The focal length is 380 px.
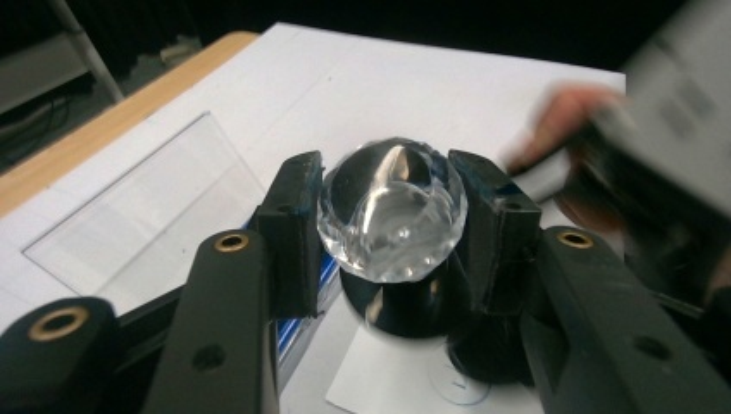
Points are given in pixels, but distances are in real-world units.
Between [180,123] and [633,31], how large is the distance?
65.7 centimetres

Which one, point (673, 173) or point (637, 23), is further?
point (637, 23)

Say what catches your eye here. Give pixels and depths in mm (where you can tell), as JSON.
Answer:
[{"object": "thin drawn circle", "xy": [457, 385], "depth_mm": 221}, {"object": "clear faceted ball", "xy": [392, 207]}]

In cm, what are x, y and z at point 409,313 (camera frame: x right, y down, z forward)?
(1.2, 2.9, 10.4)

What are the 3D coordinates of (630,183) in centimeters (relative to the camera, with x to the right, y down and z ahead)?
(11.4, -1.0, 16.0)

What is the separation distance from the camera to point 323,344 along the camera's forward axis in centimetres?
24.2

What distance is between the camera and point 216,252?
2.89 inches

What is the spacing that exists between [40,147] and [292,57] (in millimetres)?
1636

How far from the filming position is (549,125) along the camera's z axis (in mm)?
178

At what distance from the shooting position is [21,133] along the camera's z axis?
1.516 m

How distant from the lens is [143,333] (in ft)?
0.222

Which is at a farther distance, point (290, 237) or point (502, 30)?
point (502, 30)

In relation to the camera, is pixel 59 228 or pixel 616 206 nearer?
pixel 616 206

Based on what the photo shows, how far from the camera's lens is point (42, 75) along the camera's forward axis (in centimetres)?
139.1

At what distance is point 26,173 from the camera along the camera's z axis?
399 millimetres

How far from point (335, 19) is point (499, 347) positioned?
76.7 centimetres

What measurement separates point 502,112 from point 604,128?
0.266m

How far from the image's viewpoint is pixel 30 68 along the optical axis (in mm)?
1355
